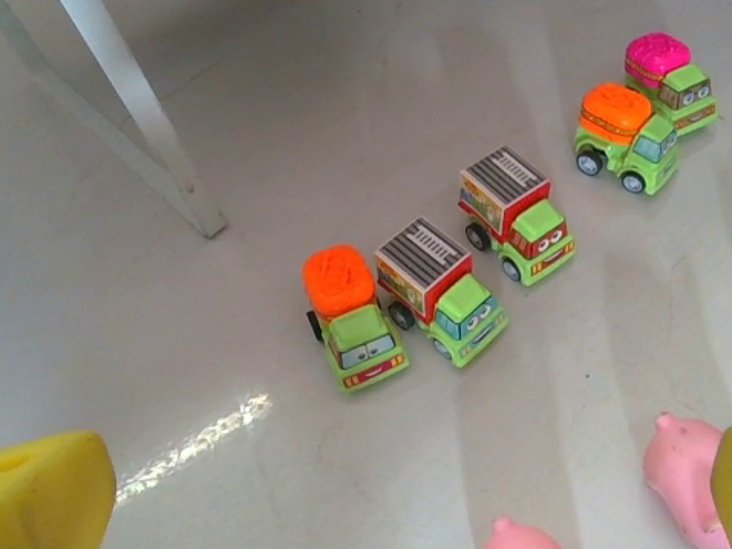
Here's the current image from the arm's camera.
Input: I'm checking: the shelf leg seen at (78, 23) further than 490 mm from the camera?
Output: no
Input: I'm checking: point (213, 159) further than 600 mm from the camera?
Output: no
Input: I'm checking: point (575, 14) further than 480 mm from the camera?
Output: no
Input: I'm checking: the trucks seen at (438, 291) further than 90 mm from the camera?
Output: yes
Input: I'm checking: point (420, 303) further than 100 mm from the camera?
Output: yes
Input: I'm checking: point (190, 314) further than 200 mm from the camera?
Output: yes
